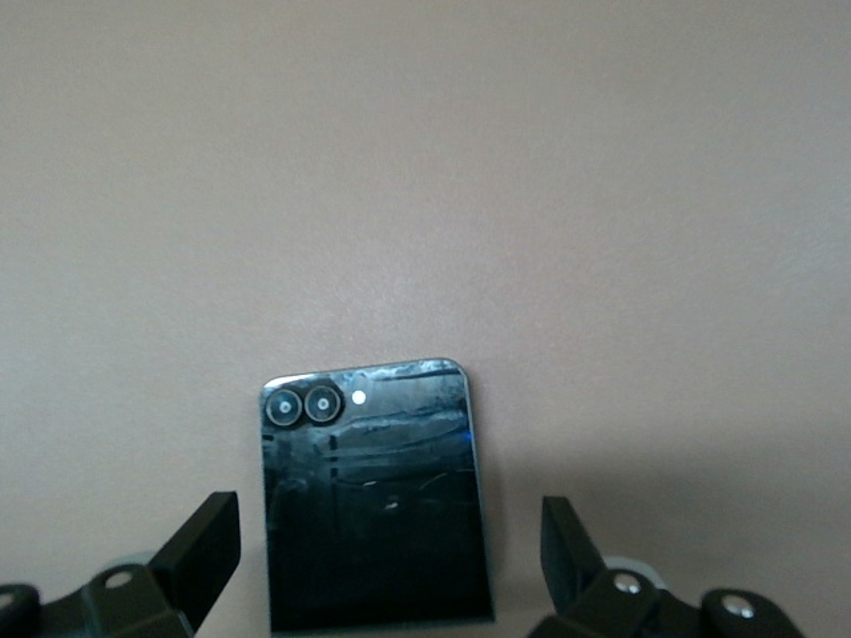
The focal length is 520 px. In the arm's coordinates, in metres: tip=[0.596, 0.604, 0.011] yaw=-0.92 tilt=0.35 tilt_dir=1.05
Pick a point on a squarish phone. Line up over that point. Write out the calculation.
Squarish phone: pixel (372, 499)
Spot straight below the gripper: (395, 508)
Offset right in the picture ~ -0.007 m
Offset up in the picture ~ 0.003 m
Picture right, in the arm's axes = (cos(yaw), sin(yaw)) = (cos(-0.92), sin(-0.92)) = (0.606, -0.796)
Picture up, in the arm's axes = (-sin(yaw), cos(yaw)) = (0.796, 0.606)
Move = offset right * picture right + offset up * picture up = -0.007 * (0.606, -0.796) + 0.003 * (0.796, 0.606) = (-0.002, 0.007) m
Target = tip + move = (0.596, 0.604) + (-0.002, 0.007) = (0.594, 0.611) m
Distance to move = sqrt((-0.002)**2 + 0.007**2) = 0.007 m
Already lined up (within 0.02 m)? 0.007 < 0.02, so yes
